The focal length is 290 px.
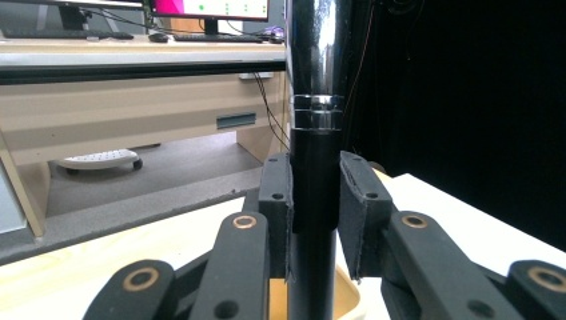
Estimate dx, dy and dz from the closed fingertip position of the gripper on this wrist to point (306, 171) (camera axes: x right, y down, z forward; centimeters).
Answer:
(-0.2, -0.4, -1.8)

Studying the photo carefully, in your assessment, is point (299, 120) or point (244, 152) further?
point (244, 152)

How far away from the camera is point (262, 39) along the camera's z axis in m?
1.541

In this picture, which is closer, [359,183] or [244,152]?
[359,183]

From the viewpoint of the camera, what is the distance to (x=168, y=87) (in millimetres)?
1240

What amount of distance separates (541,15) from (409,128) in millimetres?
602

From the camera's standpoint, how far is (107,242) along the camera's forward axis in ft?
1.158

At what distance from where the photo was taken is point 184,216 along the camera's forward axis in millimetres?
406

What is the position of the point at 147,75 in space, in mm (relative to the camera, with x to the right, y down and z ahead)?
(-426, -266, 902)

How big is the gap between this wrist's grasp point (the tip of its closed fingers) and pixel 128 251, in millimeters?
314

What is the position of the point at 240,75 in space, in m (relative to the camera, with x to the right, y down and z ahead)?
(-0.201, -0.400, 1.363)

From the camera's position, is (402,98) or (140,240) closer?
(140,240)

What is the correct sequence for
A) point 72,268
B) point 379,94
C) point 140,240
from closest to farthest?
point 72,268, point 140,240, point 379,94

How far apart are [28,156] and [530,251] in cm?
147.0

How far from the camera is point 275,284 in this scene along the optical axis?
0.193 metres

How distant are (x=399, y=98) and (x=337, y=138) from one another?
4.665ft

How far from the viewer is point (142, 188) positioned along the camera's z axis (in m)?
1.558

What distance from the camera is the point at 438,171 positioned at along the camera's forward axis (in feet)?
4.186

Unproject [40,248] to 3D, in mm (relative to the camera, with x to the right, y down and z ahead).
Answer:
(-961, 351, 1136)

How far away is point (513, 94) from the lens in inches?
38.29

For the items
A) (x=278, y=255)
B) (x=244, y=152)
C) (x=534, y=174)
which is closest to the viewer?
(x=278, y=255)

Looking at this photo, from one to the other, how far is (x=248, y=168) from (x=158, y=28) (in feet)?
3.072

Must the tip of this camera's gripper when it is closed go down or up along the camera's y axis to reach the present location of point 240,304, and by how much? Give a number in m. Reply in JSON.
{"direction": "down", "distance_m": 0.016}

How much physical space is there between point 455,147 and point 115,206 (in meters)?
1.573

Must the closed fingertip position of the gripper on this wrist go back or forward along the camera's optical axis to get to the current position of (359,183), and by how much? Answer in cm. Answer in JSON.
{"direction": "back", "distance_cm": 2.9}

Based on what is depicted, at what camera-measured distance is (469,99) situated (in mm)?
1099

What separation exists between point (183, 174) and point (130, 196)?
12.84 inches
